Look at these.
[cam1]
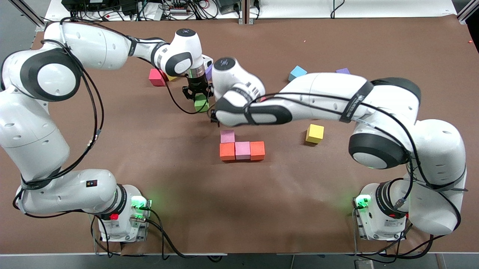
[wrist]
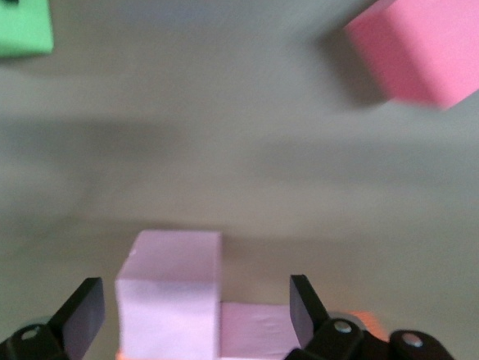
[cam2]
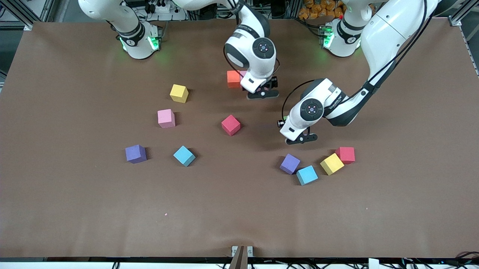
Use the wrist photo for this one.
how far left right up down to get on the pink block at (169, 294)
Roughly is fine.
left: 18 mm, down: 21 mm
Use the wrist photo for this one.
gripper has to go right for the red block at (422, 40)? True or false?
true
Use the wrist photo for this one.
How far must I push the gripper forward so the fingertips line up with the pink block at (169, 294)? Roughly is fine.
roughly 24 mm
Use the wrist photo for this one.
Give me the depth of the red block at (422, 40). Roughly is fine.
roughly 150 mm
